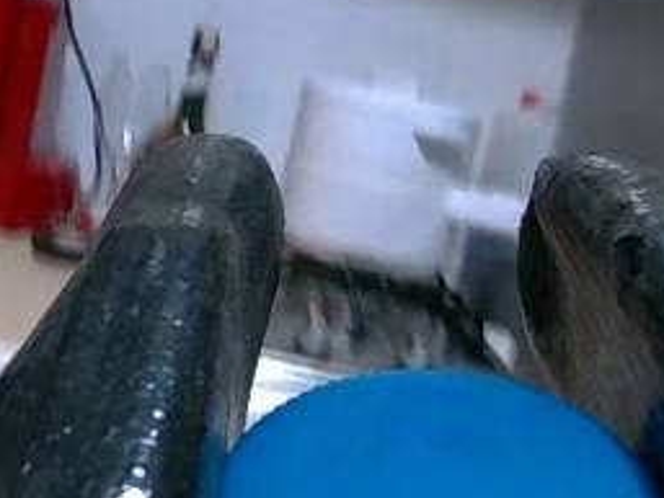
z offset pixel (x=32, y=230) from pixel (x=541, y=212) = 887 mm
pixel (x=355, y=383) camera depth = 75 mm
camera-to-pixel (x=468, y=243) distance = 1025 mm
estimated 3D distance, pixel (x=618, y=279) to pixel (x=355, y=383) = 21 mm
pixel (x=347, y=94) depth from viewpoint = 1011 mm
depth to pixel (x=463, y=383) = 75 mm
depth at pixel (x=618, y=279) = 77 mm
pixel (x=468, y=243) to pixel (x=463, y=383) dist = 958 mm
